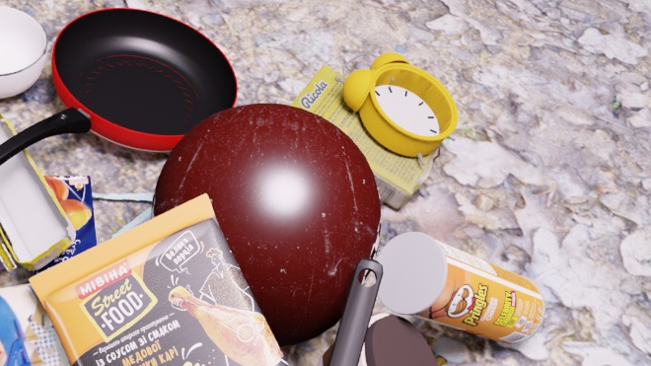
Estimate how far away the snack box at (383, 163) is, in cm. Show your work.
Edge pixels: (303, 89), (419, 187)
Real size parallel to the image plane ~ 18.1 cm
Size in the image = sqrt((419 - 303)**2 + (187 - 89)**2) = 152 px
Focal length ~ 910 px
Distance = focal length * real size / size in the image = 910 * 18.1 / 152 = 108.4 cm
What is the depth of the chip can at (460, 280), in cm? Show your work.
Edge pixels: (376, 260), (544, 305)
Real size parallel to the image plane ~ 16.9 cm
Size in the image = sqrt((544 - 376)**2 + (305 - 260)**2) = 174 px
Distance = focal length * real size / size in the image = 910 * 16.9 / 174 = 88.4 cm
